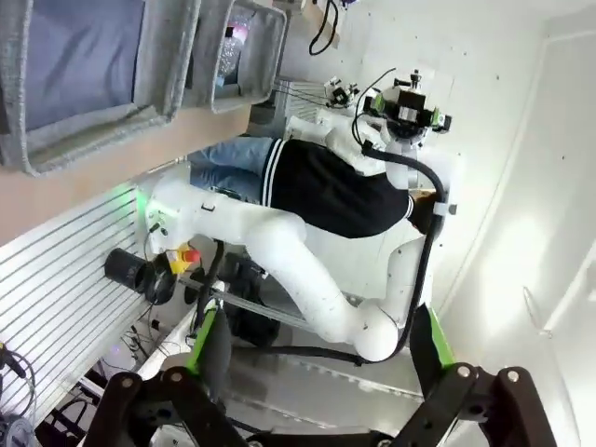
From the camera's viewpoint, the closer of the spot at <253, 331> and the spot at <586, 192> is the spot at <586, 192>.
Looking through the camera, the spot at <523, 249> is about 2.37 meters away.
From the spot at <523, 249> to the spot at <280, 407> it is 2.53 meters.
The spot at <86, 351> sits 0.68 meters from the camera.
The distance from the camera to the spot at <280, 407> minus the distance to the spot at <475, 407> comes out to 2.70 meters.
